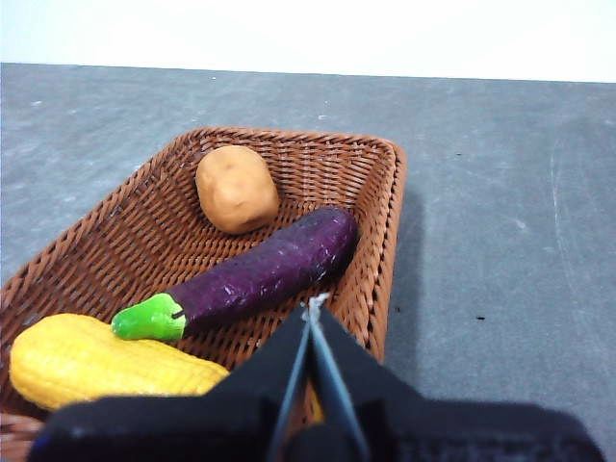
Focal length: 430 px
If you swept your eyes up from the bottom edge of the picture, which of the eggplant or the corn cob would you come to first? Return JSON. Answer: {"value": "the corn cob"}
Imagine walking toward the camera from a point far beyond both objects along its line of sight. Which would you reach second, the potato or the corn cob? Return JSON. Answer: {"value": "the corn cob"}
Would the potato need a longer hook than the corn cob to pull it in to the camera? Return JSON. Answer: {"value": "yes"}
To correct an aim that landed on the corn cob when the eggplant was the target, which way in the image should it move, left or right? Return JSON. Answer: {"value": "right"}
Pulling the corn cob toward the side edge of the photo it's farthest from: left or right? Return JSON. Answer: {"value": "right"}
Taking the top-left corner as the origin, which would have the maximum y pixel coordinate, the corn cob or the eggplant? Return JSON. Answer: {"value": "the corn cob"}
